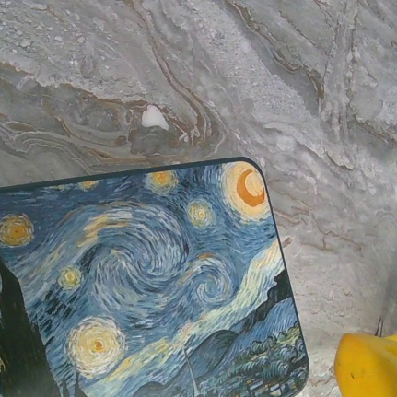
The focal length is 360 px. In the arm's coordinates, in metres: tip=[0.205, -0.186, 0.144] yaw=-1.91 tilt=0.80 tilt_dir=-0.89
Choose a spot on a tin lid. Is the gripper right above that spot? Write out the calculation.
Tin lid: pixel (126, 295)
Going straight down, the gripper lands at: (85, 337)
Gap right in the image ≈ 0.016 m
Gap up in the image ≈ 0.016 m
Image right, in the arm's axes = (cos(yaw), sin(yaw)) = (cos(-1.91), sin(-1.91)) = (-0.333, -0.943)
Image up, in the arm's axes = (-sin(yaw), cos(yaw)) = (0.943, -0.333)
Move = gap right × image right + gap up × image up = 0.016 × (-0.333, -0.943) + 0.016 × (0.943, -0.333) = (0.010, -0.020) m
Target = tip + move = (0.205, -0.186) + (0.010, -0.020) = (0.215, -0.206) m
Length of the move = √(0.010² + (-0.020)²) = 0.022 m
Lined up (within 0.02 m)? 0.022 ≥ 0.02, so no
